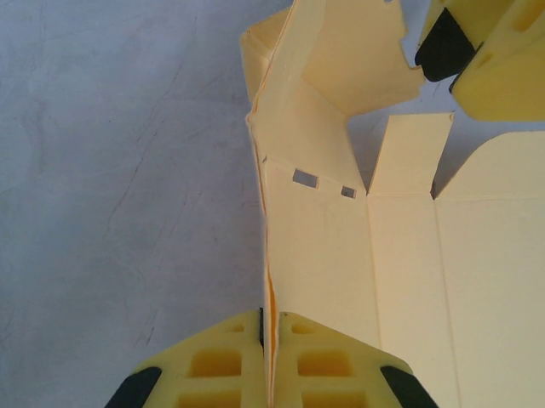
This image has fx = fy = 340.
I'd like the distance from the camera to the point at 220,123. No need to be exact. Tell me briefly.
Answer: It's about 0.19 m away.
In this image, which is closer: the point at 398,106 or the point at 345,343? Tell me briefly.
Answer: That's the point at 345,343.
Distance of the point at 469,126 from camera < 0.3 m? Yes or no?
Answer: Yes.
